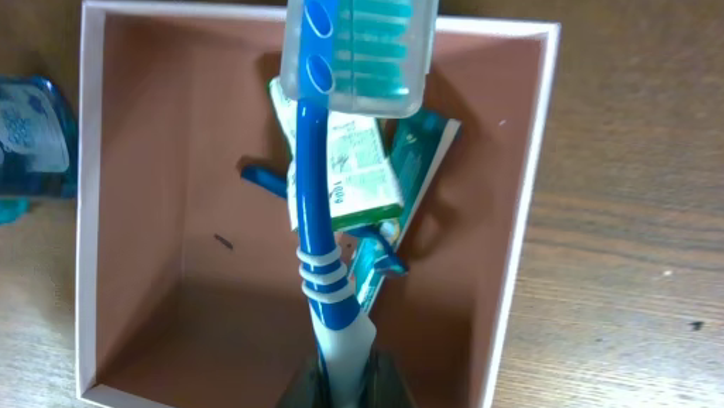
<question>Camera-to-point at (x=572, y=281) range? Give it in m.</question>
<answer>0.260 m</answer>
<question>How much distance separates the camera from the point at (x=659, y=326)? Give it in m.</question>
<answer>0.255 m</answer>
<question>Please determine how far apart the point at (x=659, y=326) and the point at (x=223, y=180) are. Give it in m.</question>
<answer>0.263 m</answer>
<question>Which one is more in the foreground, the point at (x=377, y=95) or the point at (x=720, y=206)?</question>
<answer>the point at (x=377, y=95)</answer>
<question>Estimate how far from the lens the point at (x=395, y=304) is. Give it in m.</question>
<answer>0.276 m</answer>
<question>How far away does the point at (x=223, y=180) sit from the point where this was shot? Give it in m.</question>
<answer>0.289 m</answer>
